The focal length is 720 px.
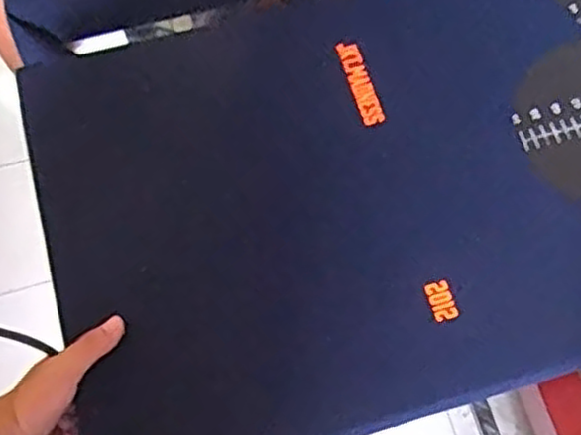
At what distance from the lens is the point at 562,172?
2.061 ft

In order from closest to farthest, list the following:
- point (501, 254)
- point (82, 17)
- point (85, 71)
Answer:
point (501, 254), point (85, 71), point (82, 17)

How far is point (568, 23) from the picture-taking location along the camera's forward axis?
0.701m

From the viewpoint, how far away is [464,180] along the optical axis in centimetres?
62.4

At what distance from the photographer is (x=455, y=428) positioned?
139.5 centimetres

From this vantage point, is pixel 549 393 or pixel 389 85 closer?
pixel 549 393

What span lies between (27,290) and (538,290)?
136.1 cm

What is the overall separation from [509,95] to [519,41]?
6.6cm

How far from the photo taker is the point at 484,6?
0.724 metres

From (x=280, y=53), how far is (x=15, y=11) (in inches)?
11.21

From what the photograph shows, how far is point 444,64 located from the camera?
68.9 cm

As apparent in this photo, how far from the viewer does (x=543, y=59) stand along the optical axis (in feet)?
2.234

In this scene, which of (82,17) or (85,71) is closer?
(85,71)

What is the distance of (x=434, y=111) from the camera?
66.5 centimetres

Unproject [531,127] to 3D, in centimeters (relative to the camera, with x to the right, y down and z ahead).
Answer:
(21.7, -8.0, 64.6)

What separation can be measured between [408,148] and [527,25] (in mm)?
183

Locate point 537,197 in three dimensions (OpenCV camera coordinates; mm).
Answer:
(214, -17, 617)

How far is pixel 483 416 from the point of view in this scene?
4.219 ft

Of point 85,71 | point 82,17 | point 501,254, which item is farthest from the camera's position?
point 82,17

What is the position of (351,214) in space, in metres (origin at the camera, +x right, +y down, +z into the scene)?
(0.053, -0.002, 0.622)

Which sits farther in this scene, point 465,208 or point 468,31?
point 468,31

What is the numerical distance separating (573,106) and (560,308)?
0.646 ft

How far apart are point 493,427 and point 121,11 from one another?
946 mm
